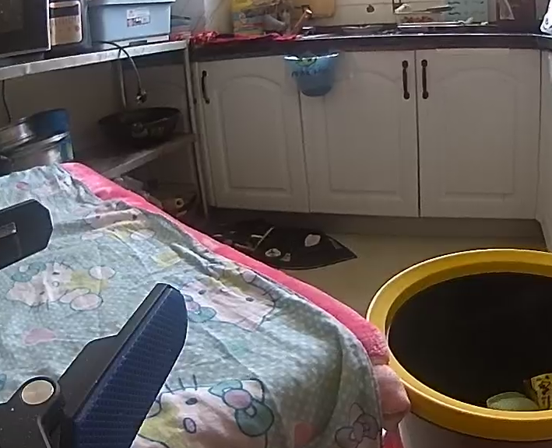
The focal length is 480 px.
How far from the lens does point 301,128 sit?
1.67 m

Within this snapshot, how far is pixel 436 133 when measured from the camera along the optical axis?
1.49 meters

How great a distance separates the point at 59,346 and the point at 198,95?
1561mm

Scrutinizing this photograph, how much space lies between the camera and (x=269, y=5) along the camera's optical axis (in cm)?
193.2

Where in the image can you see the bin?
(500, 395)

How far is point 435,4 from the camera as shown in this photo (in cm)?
177.9

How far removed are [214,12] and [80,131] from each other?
32.04 inches

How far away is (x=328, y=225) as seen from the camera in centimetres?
180.2

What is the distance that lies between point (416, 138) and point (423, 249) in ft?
1.27

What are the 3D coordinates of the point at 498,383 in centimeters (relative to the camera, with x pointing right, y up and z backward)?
(25.3, -19.8, -50.3)

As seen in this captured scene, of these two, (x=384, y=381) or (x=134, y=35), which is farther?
(x=134, y=35)

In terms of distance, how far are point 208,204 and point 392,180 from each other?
0.75 m

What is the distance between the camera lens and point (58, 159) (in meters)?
1.22

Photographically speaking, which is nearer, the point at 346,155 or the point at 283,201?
the point at 346,155

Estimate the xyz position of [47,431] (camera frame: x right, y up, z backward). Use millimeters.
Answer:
(-42, -37, -71)

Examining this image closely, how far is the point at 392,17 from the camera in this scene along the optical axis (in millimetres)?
1898

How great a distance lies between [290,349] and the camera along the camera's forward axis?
0.32 m

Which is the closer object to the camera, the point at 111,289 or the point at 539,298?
the point at 111,289
